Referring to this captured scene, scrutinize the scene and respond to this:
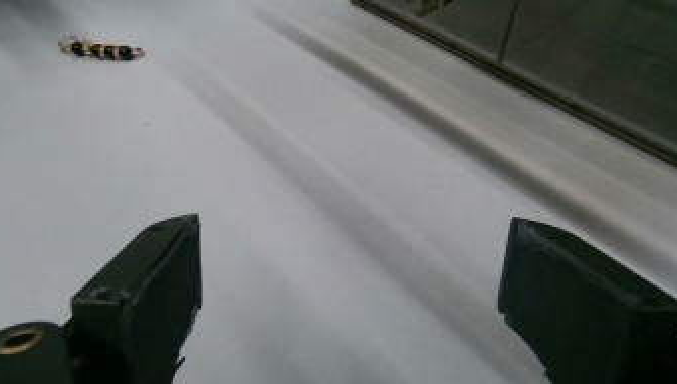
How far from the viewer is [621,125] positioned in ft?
0.650

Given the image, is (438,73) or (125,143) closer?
(125,143)

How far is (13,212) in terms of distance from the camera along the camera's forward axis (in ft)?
0.578

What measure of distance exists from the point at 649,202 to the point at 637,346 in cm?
14.0

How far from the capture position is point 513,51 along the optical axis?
218 millimetres

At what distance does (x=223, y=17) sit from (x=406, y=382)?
244 millimetres

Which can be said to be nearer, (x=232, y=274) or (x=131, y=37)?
(x=232, y=274)

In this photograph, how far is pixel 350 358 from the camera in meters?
0.137

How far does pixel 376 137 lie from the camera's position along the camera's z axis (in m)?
0.204

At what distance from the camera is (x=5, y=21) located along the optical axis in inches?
11.19

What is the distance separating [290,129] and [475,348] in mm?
124

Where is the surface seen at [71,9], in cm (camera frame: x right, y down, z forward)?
(-18.5, -12.7, 29.3)

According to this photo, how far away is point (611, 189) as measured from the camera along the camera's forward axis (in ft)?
0.598

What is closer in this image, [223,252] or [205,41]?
[223,252]

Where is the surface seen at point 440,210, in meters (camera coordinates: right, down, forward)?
(0.040, 0.007, 0.176)

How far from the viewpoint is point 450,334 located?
0.467 ft

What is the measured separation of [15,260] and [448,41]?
0.756 ft

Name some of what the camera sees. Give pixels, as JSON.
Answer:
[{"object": "chain", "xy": [103, 51]}]
